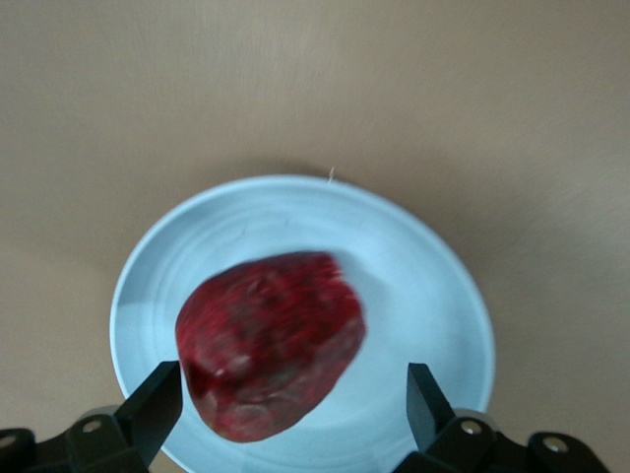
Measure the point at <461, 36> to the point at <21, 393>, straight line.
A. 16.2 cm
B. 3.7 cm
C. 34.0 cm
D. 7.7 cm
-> C
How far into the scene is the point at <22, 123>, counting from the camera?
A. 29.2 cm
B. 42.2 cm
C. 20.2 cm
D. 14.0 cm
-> C
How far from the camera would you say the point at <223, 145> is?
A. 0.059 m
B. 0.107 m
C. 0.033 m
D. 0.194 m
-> D
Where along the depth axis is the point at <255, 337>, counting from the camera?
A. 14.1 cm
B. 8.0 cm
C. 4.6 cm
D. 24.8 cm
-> A
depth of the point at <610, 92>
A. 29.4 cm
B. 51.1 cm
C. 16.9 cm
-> C
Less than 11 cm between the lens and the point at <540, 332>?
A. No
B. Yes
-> A
